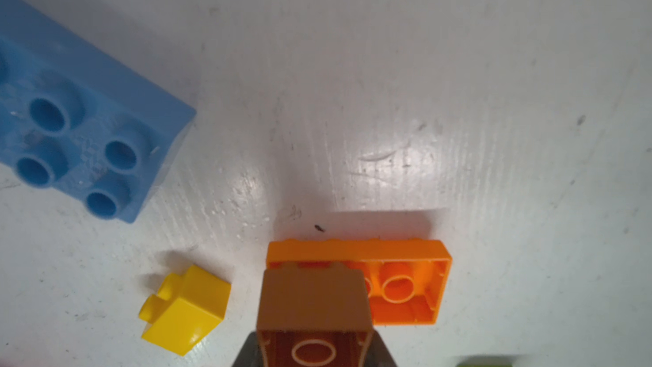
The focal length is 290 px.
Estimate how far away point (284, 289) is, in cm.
8.7
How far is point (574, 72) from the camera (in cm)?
8.2
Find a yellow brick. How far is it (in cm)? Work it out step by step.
Position in the image: (182, 312)
Opposite edges: (164, 347), (205, 271)
Size in pixels = √((205 - 164)² + (347 - 271)²) = 86 px
Real size ≈ 3.4 cm
Distance from the camera = focal length · real size / size in pixels = 290 · 3.4 / 86 = 11.5 cm
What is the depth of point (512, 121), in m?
0.089
